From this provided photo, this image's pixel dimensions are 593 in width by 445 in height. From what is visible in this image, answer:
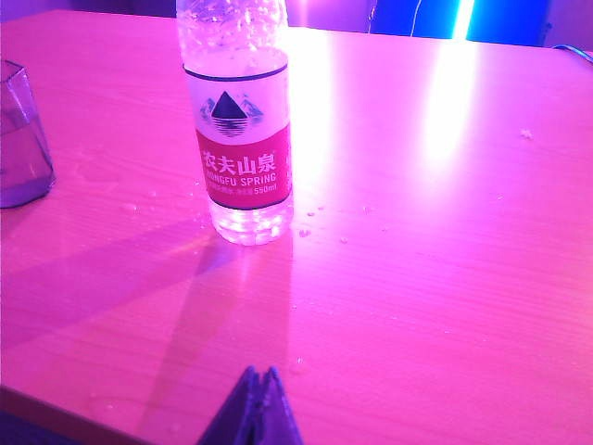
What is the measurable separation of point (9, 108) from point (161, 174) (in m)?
0.127

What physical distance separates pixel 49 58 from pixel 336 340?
2.282ft

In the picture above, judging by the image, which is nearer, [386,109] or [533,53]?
[386,109]

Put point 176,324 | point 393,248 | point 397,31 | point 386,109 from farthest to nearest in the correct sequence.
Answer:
point 397,31 → point 386,109 → point 393,248 → point 176,324

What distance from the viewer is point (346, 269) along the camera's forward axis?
0.978 ft

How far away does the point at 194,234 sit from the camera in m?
0.328

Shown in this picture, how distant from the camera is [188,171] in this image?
0.404m

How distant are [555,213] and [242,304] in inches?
10.56

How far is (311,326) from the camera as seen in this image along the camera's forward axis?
257 mm

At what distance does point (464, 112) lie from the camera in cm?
51.9

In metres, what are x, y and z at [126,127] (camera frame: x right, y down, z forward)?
(-0.199, -0.106, 0.479)

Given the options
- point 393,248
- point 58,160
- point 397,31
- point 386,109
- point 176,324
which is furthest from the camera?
point 397,31

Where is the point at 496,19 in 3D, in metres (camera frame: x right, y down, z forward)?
(0.520, -0.540, 1.131)

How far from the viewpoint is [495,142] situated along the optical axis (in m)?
0.456

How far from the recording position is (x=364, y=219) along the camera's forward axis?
34.4 centimetres

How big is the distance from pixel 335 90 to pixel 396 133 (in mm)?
144

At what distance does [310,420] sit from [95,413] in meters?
0.109

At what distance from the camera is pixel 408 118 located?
1.657 ft

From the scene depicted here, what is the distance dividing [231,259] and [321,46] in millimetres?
561

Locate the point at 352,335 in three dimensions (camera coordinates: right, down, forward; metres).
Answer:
(0.030, 0.068, 0.252)

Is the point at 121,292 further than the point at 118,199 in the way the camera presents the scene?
No

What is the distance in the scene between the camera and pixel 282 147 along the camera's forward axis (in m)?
0.277
